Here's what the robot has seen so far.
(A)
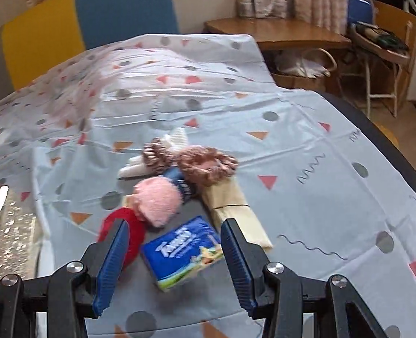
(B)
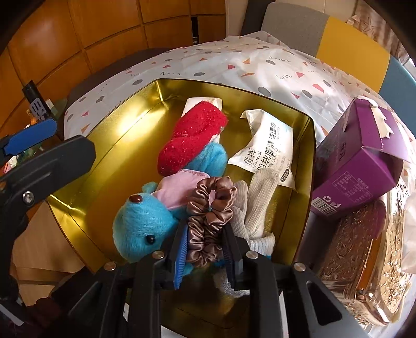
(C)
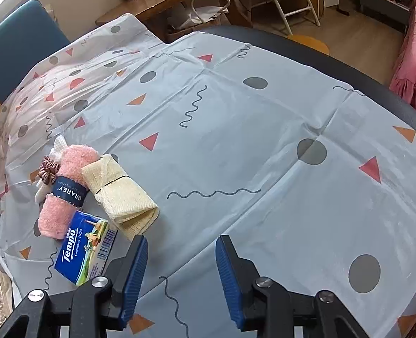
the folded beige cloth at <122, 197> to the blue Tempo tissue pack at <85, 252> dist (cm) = 6.6
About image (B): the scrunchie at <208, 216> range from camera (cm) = 10.9
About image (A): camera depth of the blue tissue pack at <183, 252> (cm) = 20.6
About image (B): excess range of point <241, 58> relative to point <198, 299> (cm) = 24.1
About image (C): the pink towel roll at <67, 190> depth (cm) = 21.4
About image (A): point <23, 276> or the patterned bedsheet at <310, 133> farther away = patterned bedsheet at <310, 133>
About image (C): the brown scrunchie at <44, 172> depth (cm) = 23.7
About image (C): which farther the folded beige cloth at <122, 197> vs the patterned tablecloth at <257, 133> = patterned tablecloth
